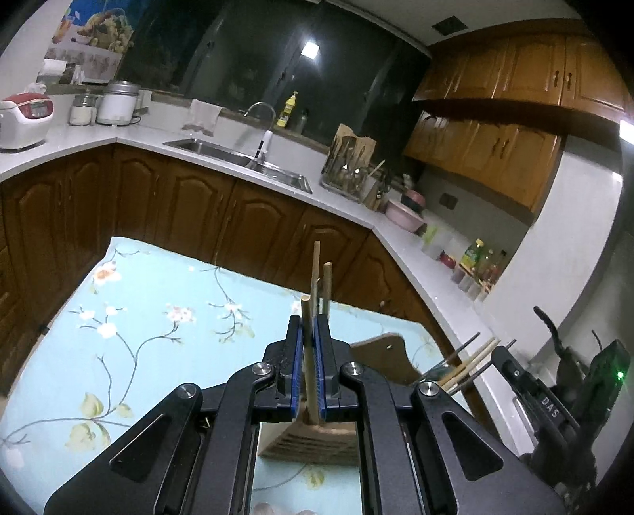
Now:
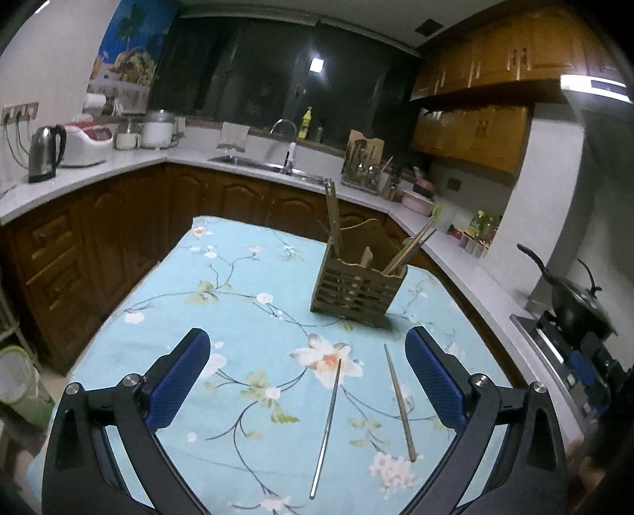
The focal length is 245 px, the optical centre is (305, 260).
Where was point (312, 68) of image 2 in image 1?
[305, 50]
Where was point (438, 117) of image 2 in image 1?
[442, 124]
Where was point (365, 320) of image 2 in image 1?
[344, 462]
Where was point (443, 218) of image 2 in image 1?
[435, 242]
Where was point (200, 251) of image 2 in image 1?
[93, 322]
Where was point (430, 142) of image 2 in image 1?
[429, 150]
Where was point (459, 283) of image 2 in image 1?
[461, 351]
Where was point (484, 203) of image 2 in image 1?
[483, 231]
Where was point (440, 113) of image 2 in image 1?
[446, 120]
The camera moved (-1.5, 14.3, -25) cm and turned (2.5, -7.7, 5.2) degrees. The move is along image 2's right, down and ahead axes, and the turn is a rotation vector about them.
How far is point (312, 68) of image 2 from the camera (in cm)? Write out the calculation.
Same point in image 1: (305, 50)
Lens distortion: too large to triangulate
Depth by eye ≈ 159.7 cm
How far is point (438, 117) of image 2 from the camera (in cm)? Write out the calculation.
Same point in image 1: (442, 124)
Lens distortion: too large to triangulate
Depth by eye ≈ 138.0 cm
